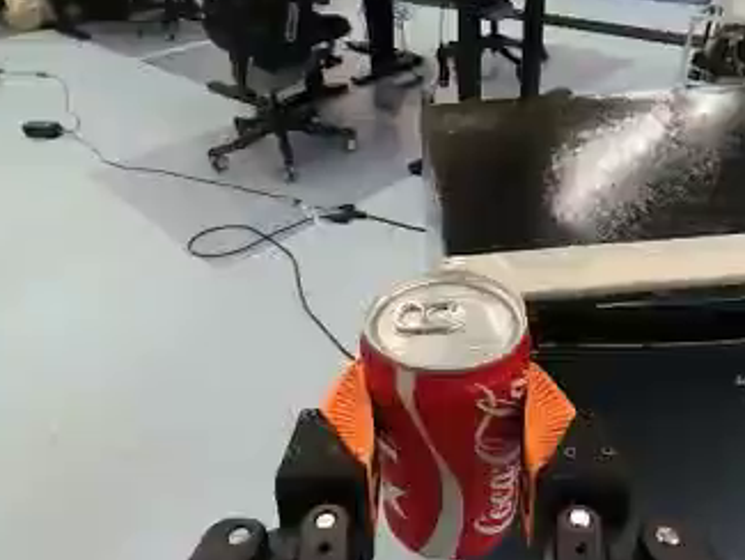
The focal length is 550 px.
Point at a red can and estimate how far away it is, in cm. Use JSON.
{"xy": [445, 343], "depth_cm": 17.7}
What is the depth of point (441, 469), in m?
0.190
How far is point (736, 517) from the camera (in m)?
0.523
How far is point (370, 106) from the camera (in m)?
2.921
